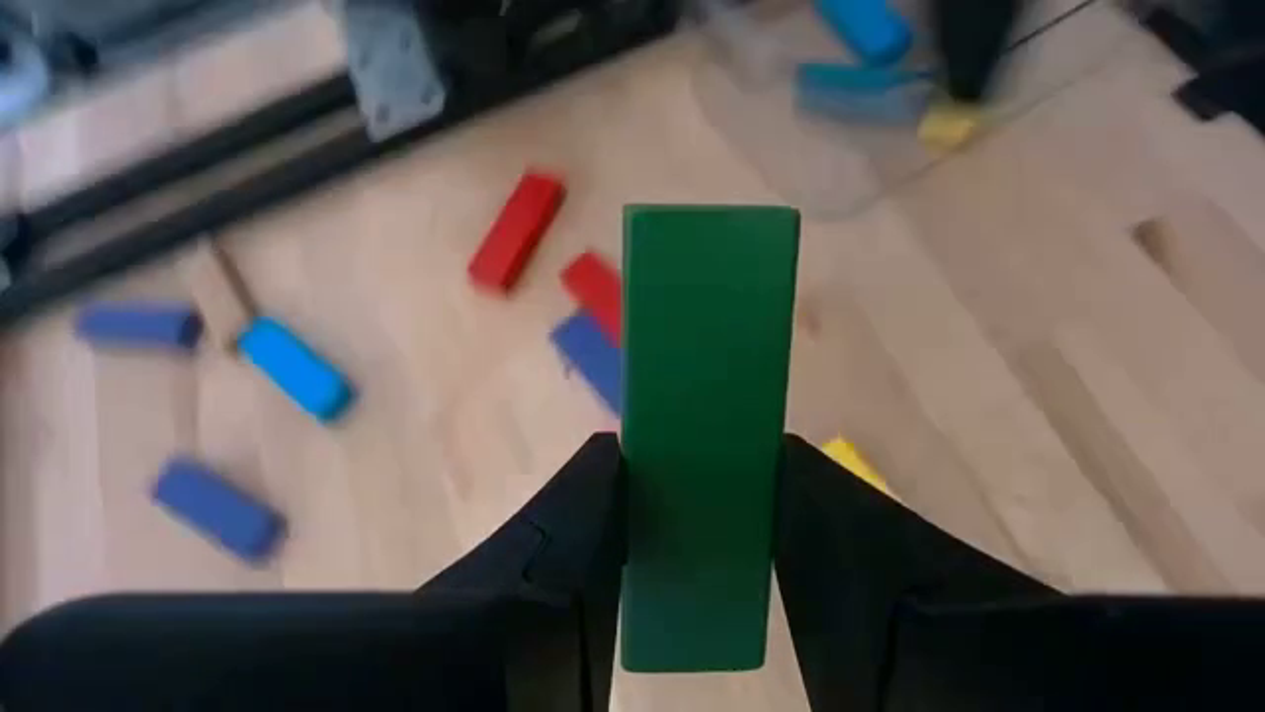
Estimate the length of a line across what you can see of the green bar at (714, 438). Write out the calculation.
Physical span ≈ 2.3 cm
Edges: (622, 438), (778, 439)
Apparent span = √((778 − 622)² + (439 − 438)²) = 156 px
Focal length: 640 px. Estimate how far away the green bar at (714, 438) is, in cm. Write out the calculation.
Depth = focal length × physical span / apparent span = 640 × 2.3 / 156 = 9.4 cm
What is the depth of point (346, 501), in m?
0.34
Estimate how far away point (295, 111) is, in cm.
43.2
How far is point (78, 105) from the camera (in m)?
0.48
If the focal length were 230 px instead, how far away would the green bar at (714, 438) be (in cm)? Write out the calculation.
Depth = focal length × physical span / apparent span = 230 × 2.3 / 156 = 3.4 cm
